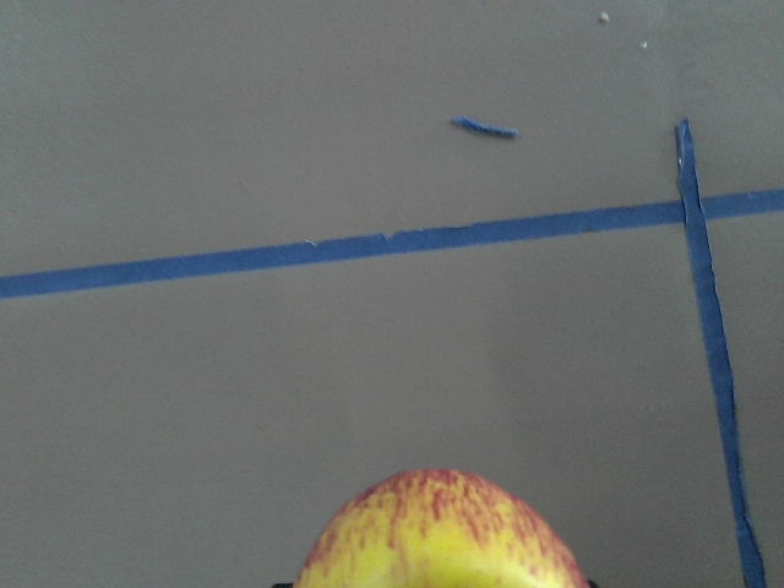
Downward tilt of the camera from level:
84 degrees
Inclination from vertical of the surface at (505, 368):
90 degrees
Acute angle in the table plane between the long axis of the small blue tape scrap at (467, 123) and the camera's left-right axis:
17 degrees
